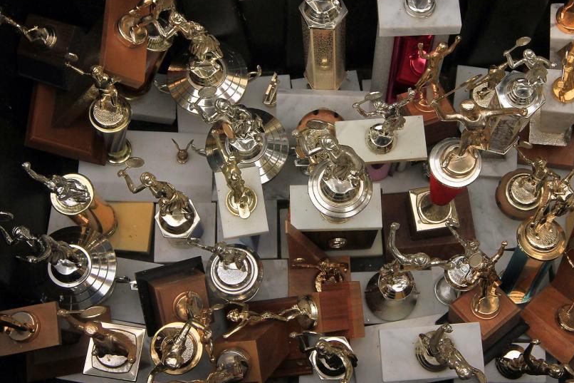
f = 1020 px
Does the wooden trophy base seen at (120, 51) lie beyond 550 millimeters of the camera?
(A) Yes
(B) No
(A) Yes

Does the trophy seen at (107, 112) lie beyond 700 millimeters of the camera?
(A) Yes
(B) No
(A) Yes

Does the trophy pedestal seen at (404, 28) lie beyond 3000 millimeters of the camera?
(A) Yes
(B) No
(B) No

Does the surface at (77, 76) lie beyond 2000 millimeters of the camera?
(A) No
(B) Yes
(A) No

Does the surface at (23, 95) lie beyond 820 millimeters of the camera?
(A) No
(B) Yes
(B) Yes

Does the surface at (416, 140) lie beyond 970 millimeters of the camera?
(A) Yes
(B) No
(A) Yes

